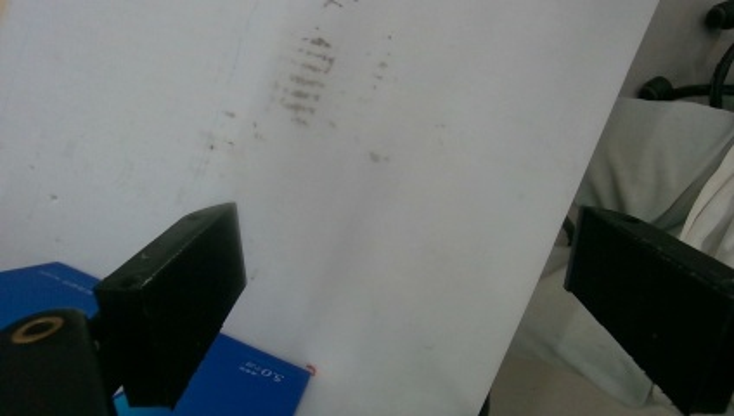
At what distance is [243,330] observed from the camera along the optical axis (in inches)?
12.62

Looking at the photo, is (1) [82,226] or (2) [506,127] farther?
(1) [82,226]

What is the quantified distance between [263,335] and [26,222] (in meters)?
0.231

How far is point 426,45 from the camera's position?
302mm

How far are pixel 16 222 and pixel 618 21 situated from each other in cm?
53.2

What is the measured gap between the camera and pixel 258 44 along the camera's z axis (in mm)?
308

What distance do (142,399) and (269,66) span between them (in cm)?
28.7

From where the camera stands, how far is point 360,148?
1.012ft

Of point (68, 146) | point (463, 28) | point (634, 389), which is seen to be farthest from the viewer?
point (634, 389)

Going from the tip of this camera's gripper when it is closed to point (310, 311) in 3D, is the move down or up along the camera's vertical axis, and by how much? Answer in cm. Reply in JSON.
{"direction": "down", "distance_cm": 7.9}

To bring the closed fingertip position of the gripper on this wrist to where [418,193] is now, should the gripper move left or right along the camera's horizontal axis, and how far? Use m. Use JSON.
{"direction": "right", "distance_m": 0.032}

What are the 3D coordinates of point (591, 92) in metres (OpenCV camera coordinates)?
(0.179, -0.092, 0.298)

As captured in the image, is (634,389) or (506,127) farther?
(634,389)

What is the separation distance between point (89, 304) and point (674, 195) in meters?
0.573

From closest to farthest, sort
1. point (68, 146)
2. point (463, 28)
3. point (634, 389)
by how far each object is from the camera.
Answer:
point (463, 28)
point (68, 146)
point (634, 389)

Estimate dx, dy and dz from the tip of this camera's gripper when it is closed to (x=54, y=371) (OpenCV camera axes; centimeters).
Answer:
(-5.3, 1.5, -6.2)

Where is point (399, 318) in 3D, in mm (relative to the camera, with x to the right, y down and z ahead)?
(26, 92, 314)

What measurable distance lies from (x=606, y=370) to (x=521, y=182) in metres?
0.284

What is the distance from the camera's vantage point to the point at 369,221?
311 mm

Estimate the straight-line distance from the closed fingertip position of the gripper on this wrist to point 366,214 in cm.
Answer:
19.8

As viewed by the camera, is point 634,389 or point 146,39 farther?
point 634,389

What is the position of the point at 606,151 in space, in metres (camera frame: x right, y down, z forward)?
(0.275, -0.065, 0.429)

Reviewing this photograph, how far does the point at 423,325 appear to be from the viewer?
314 mm

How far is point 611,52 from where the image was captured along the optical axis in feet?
0.970

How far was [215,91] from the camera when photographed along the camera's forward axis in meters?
0.312

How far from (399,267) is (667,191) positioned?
333 mm

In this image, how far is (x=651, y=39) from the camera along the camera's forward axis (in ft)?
3.037
